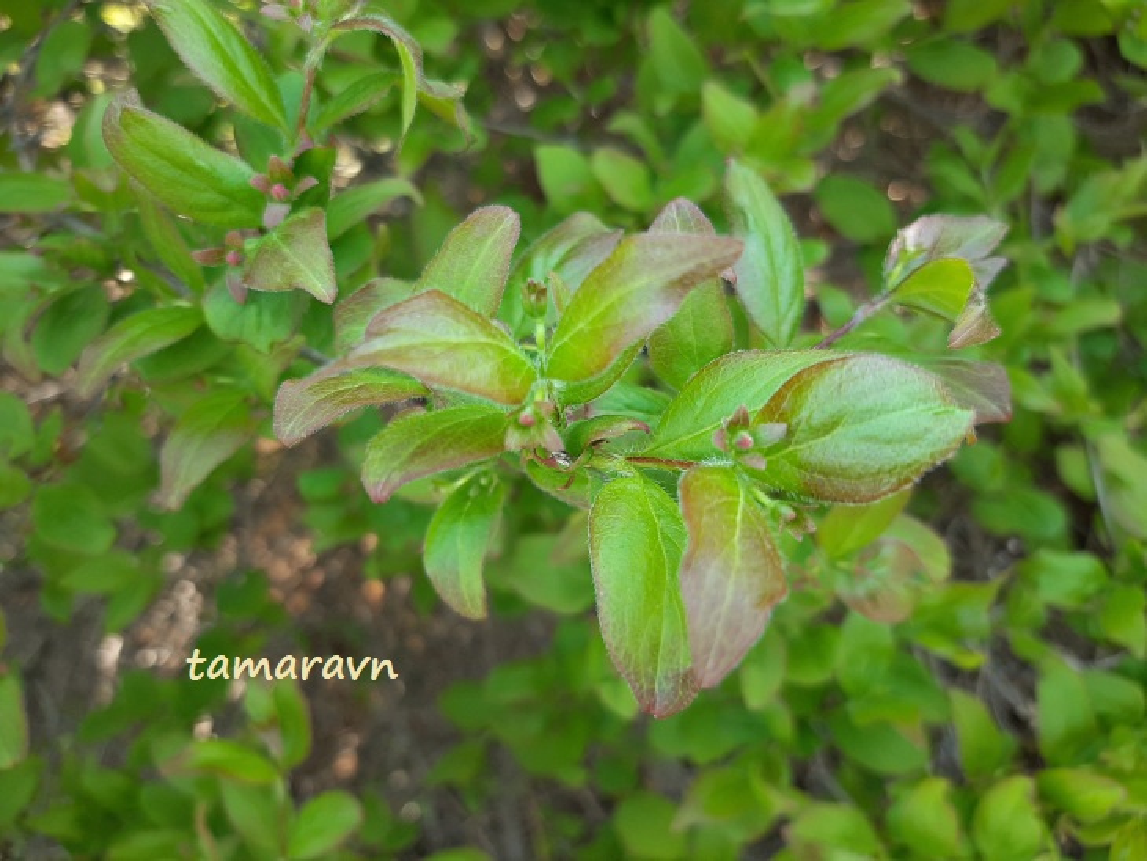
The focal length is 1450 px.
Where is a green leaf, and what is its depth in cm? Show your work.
Location: (643, 593)
Opposite edges: (624, 479), (662, 715)
Size in pixels = sqrt((662 - 624)^2 + (715 - 479)^2) = 239 px
True size: about 4.6 cm
Depth = focal length * true size / size in pixels = 1450 * 4.6 / 239 = 27.9 cm
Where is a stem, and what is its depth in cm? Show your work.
Location: (855, 319)
Opposite edges: (814, 349), (890, 293)
Size in pixels = sqrt((890 - 814)^2 + (349 - 293)^2) = 94 px
True size: about 2.2 cm
Depth = focal length * true size / size in pixels = 1450 * 2.2 / 94 = 33.9 cm
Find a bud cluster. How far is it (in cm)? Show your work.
Location: (748, 439)
Opposite edges: (717, 431), (775, 445)
Size in pixels = sqrt((775 - 717)^2 + (445 - 431)^2) = 60 px
True size: about 1.1 cm
Depth = focal length * true size / size in pixels = 1450 * 1.1 / 60 = 26.6 cm
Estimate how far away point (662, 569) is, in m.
0.283
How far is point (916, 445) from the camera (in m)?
0.264
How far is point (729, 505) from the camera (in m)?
0.266
